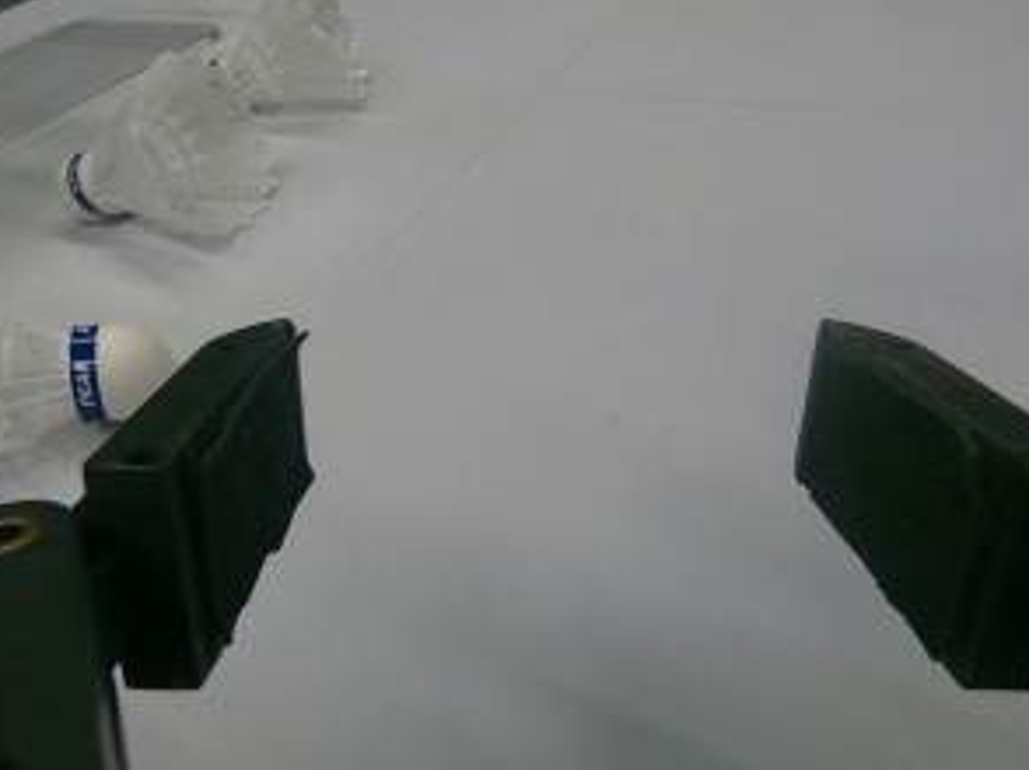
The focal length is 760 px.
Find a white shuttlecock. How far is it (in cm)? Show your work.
Pixel: (176, 169)
Endpoints: (140, 215), (244, 92)
Apparent size = √((244 - 140)² + (215 - 92)²) = 161 px
Physical size ≈ 6.0 cm
Distance from the camera = focal length · physical size / apparent size = 760 · 6.0 / 161 = 28.3 cm
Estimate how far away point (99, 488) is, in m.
0.066
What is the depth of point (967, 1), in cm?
34.8
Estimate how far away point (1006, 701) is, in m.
0.122
